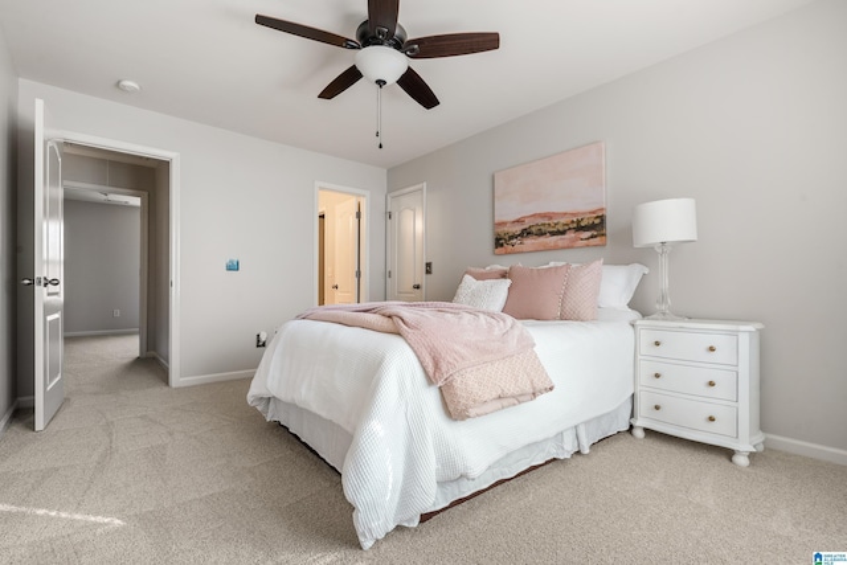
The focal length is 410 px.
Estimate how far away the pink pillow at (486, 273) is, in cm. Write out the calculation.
Edges: (465, 273), (508, 274)
Physical size ≈ 35.9 cm
Size in the image = √((508 − 465)² + (274 − 273)²) = 43 px
Distance = focal length × physical size ÷ size in the image = 410 × 35.9 ÷ 43 = 342.3 cm
